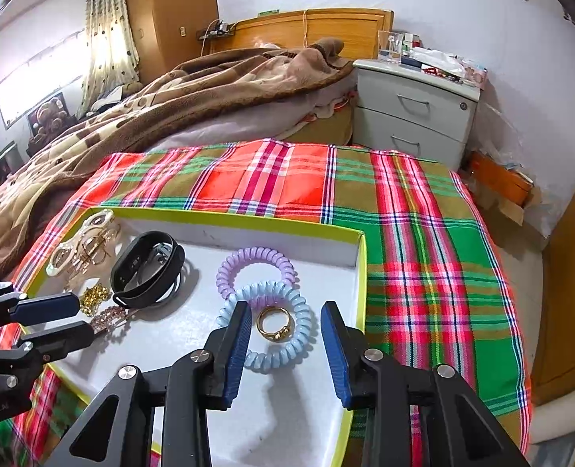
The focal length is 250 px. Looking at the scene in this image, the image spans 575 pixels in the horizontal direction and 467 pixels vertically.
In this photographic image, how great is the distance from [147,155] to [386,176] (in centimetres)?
35.4

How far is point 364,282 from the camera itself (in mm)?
125

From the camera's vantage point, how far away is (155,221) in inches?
7.55

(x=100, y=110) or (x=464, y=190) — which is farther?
(x=100, y=110)

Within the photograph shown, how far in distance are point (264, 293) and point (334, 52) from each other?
92.9cm

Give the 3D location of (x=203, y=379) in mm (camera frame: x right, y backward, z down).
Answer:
(-27, -66, 47)

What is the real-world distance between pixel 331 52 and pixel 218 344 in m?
0.957

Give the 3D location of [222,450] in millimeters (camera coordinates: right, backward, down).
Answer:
(-34, -88, 114)

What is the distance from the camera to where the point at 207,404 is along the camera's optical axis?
0.061m

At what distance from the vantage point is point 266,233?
0.562 feet

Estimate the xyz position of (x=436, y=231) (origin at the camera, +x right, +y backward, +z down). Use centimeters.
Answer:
(13.3, -19.1, -0.4)

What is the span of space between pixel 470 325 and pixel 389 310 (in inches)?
2.55

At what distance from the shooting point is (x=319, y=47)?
66.8 cm

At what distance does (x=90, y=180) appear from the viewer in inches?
12.92

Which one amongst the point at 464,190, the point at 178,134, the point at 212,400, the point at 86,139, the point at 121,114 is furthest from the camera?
the point at 121,114

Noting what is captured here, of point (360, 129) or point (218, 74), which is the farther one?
point (218, 74)

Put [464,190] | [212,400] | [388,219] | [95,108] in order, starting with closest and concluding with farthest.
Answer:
[212,400], [388,219], [464,190], [95,108]

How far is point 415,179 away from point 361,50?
100.9 centimetres

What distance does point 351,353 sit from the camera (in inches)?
3.06

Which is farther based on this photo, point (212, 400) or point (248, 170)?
point (248, 170)

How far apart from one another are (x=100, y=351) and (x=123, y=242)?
11.1cm

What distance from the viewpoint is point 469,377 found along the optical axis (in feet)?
0.336

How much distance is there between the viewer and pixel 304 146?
11.63 inches
